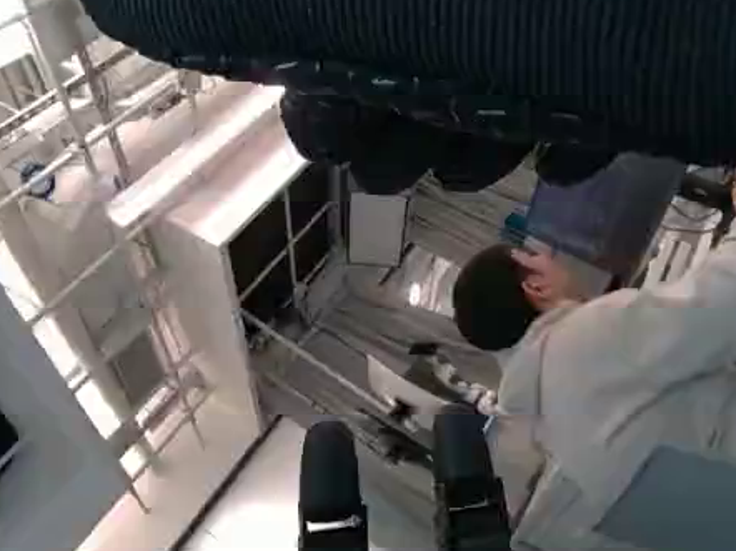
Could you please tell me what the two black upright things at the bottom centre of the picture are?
They are the two fingers of the gripper.

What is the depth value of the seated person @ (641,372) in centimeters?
91.5 cm

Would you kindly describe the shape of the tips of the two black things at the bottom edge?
Their tips are rounded.

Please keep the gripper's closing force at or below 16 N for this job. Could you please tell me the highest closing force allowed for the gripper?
The highest closing force allowed is 16 N.

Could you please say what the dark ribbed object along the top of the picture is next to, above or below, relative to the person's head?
The dark ribbed object is above the person's head in the picture.

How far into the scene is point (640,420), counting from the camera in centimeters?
93.8 cm

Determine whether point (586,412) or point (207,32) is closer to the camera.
point (207,32)

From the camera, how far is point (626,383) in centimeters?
93.4 cm

